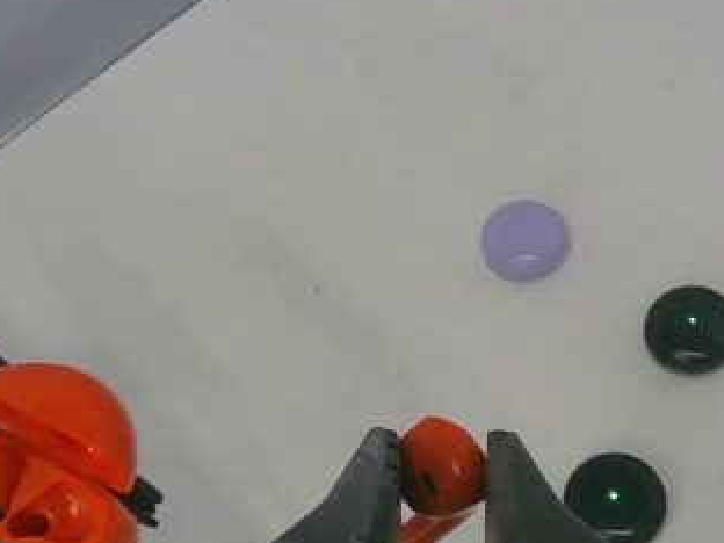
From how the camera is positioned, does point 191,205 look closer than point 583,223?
No

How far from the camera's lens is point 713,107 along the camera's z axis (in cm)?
54.4

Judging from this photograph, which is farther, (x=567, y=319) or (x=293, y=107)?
(x=293, y=107)

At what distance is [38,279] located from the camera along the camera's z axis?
619 millimetres

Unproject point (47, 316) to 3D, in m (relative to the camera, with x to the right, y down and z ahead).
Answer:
(-0.199, 0.030, 0.598)

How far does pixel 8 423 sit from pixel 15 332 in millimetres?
412

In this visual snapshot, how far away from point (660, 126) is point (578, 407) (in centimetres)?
19.6

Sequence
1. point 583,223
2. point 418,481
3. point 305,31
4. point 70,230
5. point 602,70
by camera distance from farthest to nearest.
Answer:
1. point 305,31
2. point 70,230
3. point 602,70
4. point 583,223
5. point 418,481

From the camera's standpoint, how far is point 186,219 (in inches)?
24.16

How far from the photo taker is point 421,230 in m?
0.553

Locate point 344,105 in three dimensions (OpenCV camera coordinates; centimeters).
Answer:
(-1.0, -11.3, 63.3)

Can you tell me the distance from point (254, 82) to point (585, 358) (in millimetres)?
333

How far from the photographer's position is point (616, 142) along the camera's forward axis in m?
0.550

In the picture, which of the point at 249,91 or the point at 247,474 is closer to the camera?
the point at 247,474

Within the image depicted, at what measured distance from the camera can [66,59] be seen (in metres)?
0.806

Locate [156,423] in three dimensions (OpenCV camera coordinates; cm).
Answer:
(-11.7, 8.8, 52.8)

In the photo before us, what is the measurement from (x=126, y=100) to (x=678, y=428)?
468 millimetres

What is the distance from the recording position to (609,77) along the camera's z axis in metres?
0.581

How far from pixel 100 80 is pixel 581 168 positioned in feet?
1.255

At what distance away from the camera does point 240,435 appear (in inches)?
19.98

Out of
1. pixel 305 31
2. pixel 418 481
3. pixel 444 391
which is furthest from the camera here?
pixel 305 31

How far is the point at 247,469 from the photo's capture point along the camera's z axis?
49.4 cm

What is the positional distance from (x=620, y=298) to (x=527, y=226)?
6.7cm
